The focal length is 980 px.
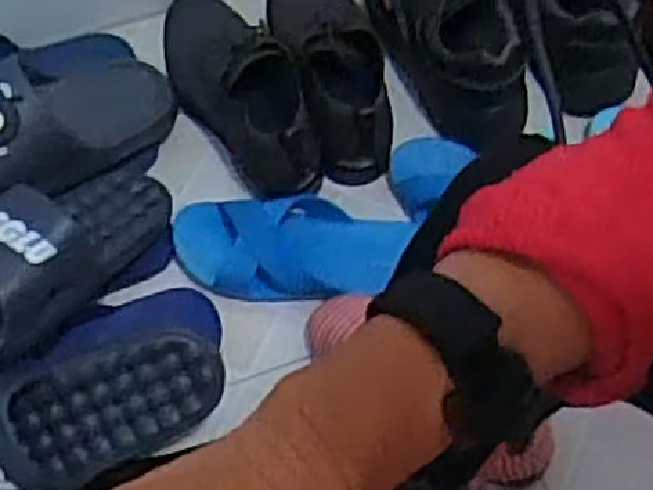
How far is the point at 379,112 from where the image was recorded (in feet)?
3.05

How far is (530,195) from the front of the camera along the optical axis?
0.37m

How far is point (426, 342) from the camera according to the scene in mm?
337

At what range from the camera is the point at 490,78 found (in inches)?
37.90

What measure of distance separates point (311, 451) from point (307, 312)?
22.96 inches

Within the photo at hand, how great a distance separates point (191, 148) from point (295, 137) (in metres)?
0.14

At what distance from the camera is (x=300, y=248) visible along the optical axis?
892 millimetres

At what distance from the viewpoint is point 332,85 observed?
36.28 inches

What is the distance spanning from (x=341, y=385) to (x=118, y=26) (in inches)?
33.21

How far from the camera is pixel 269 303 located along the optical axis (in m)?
0.90

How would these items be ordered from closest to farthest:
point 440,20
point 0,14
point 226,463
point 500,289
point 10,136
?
point 226,463 < point 500,289 < point 10,136 < point 440,20 < point 0,14

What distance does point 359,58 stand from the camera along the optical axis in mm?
937

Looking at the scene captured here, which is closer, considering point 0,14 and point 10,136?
point 10,136

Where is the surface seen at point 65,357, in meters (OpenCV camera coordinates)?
(-0.207, 0.090, 0.780)

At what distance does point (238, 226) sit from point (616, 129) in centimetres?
55.4

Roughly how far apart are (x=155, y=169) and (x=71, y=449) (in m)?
0.32

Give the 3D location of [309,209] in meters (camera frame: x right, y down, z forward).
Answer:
(-0.016, -0.033, 0.914)

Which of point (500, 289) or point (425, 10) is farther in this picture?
point (425, 10)

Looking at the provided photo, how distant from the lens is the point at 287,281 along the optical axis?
2.932 feet

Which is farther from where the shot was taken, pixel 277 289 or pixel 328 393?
pixel 277 289

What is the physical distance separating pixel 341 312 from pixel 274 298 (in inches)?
2.86

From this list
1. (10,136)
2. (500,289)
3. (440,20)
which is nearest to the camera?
(500,289)

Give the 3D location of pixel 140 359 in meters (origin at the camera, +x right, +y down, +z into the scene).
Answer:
(-0.150, 0.092, 0.790)
